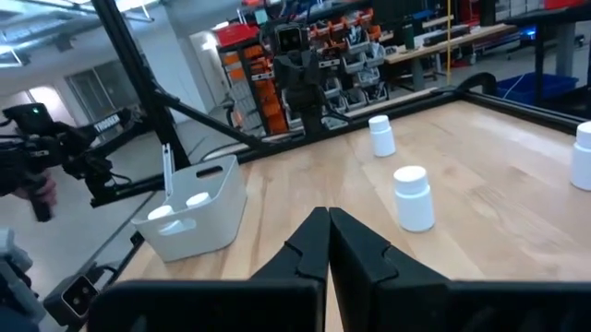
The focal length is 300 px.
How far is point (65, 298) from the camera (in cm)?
37.3
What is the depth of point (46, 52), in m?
4.623
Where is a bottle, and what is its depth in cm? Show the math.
Position in the image: (411, 183)
Opposite edges: (408, 166), (418, 231)
Size in pixels = √((418 - 408)² + (231 - 166)²) = 66 px
Real size ≈ 8.0 cm
Distance = focal length · real size / size in pixels = 300 · 8.0 / 66 = 36.4 cm
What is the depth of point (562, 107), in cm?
210.0
